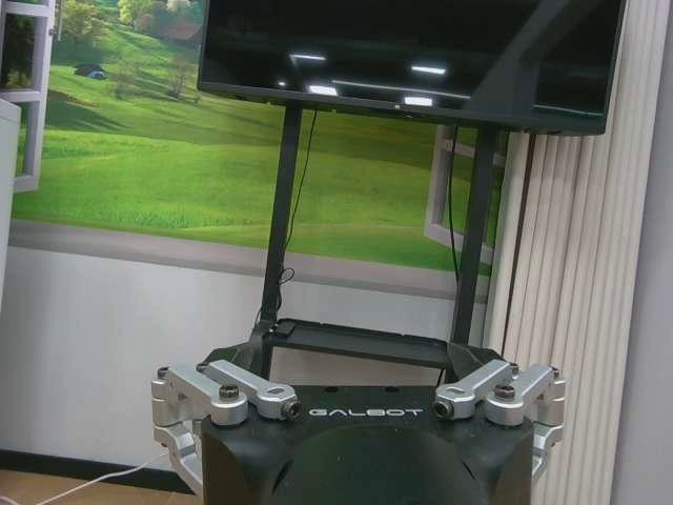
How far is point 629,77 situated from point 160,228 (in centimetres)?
135.4

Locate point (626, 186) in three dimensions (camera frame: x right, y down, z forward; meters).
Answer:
(0.770, -0.180, 1.059)

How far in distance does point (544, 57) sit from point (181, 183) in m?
1.013

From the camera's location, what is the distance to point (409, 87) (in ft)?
3.149

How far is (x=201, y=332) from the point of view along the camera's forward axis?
4.088 feet

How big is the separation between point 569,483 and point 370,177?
0.997 m

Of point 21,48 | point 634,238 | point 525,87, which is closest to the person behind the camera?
point 525,87

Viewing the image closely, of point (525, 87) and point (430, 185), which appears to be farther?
point (430, 185)

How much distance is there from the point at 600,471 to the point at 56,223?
1.699m

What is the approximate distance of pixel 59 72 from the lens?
3.992ft

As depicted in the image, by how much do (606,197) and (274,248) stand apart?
2.889 feet

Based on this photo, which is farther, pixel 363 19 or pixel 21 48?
pixel 21 48

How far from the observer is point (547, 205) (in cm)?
106.9

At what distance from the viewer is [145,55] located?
1.212m

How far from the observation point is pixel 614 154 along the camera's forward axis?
105.8 cm

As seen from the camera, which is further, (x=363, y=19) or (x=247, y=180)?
(x=247, y=180)

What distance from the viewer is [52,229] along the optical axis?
1.237 m

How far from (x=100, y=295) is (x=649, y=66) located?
165.4 cm

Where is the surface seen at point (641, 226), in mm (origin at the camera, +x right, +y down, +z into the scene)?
(835, -78, 1091)

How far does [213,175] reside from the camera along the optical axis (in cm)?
122.3

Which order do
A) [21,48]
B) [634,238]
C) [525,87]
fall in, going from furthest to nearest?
[21,48]
[634,238]
[525,87]

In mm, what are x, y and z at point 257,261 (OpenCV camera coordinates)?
(-220, 17, 1233)

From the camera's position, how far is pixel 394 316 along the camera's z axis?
4.053 feet
